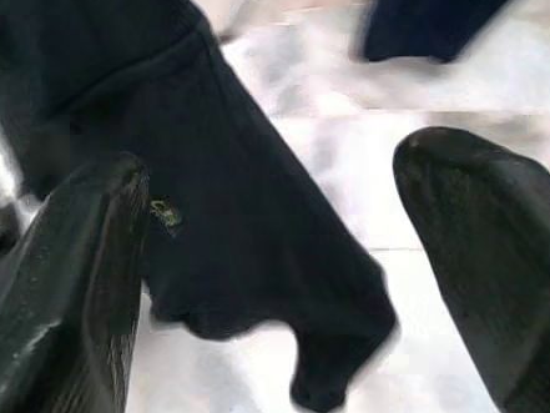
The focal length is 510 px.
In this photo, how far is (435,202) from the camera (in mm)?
89

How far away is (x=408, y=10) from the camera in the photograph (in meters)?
0.860

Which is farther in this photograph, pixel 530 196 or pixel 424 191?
pixel 424 191

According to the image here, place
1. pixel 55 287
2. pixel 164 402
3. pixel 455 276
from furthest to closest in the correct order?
pixel 164 402
pixel 455 276
pixel 55 287

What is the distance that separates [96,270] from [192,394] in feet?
2.445

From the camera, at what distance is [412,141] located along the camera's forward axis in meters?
0.101

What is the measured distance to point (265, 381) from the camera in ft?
2.511

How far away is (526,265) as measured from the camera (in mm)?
67

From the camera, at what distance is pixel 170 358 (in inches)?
30.15

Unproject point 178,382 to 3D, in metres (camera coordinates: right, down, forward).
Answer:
(-0.144, 0.264, 0.753)

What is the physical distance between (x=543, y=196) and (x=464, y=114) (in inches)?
41.44

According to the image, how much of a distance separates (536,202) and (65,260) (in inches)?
2.42

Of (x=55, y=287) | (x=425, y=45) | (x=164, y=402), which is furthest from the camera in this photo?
(x=425, y=45)

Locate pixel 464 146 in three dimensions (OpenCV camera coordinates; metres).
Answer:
(0.032, -0.010, 0.087)

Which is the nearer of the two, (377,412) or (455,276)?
(455,276)

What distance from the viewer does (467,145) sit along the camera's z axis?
8.7 centimetres

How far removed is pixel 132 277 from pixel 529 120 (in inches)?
44.74

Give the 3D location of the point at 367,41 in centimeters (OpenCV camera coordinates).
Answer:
(16.3, -29.3, 89.8)

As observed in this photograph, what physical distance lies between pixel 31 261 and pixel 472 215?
0.206 ft

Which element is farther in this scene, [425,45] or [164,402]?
[425,45]

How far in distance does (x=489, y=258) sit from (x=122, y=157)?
0.060m

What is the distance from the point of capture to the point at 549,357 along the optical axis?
0.066 meters

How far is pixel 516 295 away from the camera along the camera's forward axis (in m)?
0.069
